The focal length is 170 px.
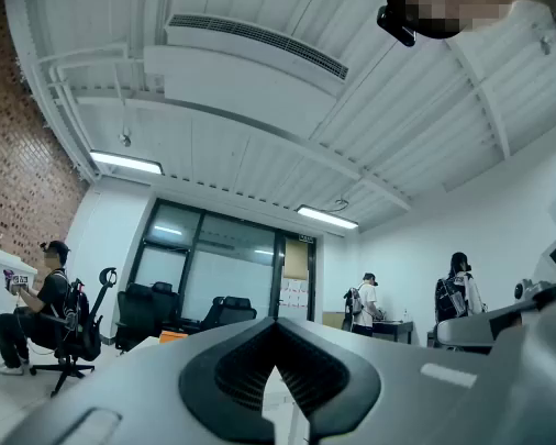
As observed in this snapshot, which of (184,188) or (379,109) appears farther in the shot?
(184,188)

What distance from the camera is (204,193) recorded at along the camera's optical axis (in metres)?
2.78

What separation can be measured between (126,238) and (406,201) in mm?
4596

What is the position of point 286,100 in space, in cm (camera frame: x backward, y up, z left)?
(-120.3, 99.9, -7.2)

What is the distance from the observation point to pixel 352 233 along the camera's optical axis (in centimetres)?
356.9

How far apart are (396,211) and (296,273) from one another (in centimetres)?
232.0

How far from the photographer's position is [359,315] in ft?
6.59

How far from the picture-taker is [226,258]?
2896 mm

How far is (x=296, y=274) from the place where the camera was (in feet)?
10.76

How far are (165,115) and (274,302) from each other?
335.0 centimetres

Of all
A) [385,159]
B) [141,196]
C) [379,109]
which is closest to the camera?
[379,109]

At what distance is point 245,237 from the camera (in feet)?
10.56

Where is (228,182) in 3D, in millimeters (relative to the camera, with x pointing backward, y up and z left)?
(-2746, 690, 851)

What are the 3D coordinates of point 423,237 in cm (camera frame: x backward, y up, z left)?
(-219.7, -19.9, -237.7)

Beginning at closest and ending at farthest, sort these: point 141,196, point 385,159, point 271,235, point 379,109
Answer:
1. point 379,109
2. point 385,159
3. point 141,196
4. point 271,235

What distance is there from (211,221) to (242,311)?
187.3 cm

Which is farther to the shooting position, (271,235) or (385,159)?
(271,235)

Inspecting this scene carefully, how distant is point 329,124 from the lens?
169.8 cm

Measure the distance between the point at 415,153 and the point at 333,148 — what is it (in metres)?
1.12

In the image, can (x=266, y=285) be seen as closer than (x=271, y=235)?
Yes

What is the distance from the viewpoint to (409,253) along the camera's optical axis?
7.780 feet

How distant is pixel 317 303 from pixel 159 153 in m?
3.86

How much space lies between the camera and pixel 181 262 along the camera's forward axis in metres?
2.52
